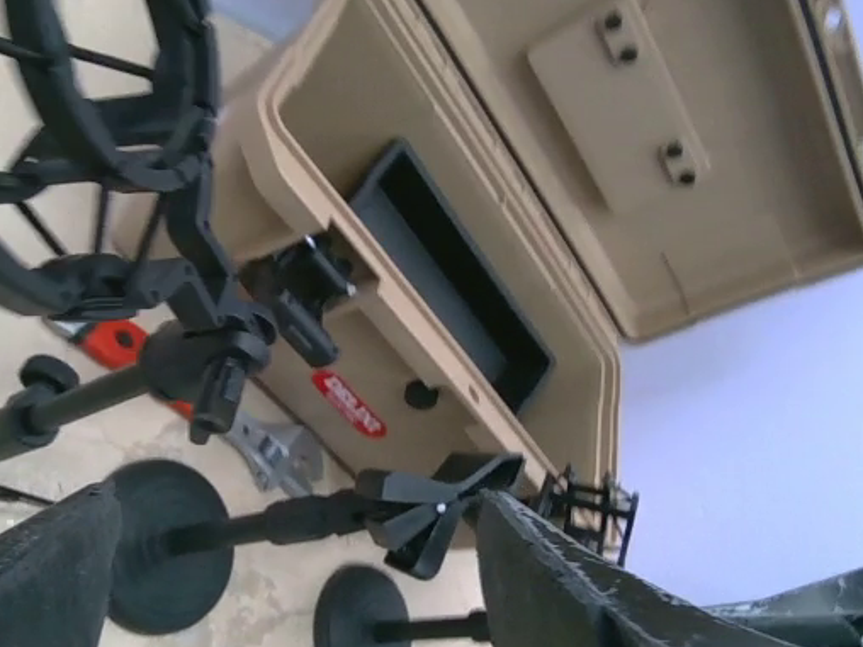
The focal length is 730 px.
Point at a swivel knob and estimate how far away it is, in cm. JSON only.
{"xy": [48, 372], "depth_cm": 26.4}
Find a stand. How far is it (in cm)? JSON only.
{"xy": [184, 537], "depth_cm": 44.6}
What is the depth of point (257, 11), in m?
0.684
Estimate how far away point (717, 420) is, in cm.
80.2
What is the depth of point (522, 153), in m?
0.615
